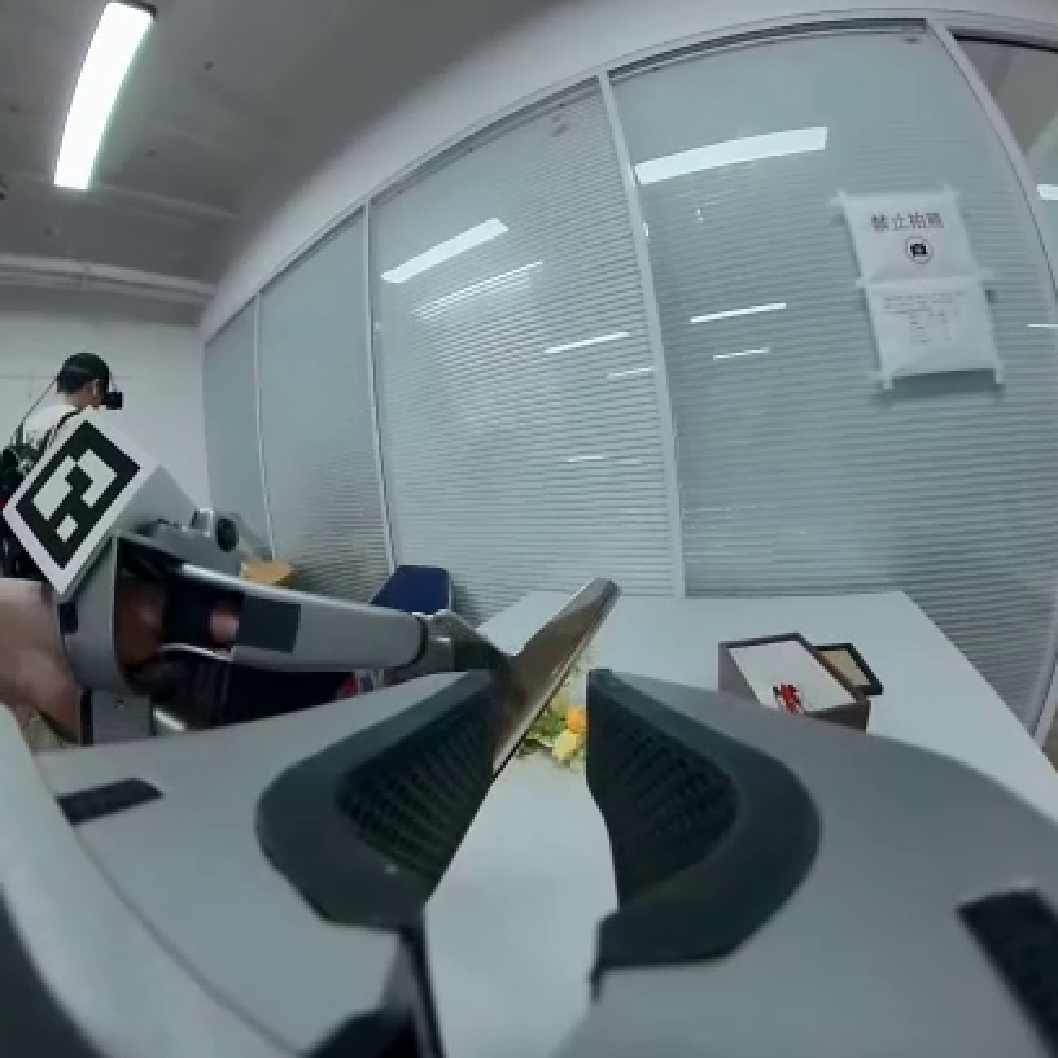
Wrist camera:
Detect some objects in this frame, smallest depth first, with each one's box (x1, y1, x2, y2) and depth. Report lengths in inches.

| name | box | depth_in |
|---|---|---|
| brown box | [718, 633, 869, 731] | 12.4 |
| yellow flower bouquet | [519, 661, 589, 768] | 18.0 |
| blue chair | [371, 565, 454, 615] | 54.6 |
| brown box | [239, 560, 296, 586] | 70.9 |

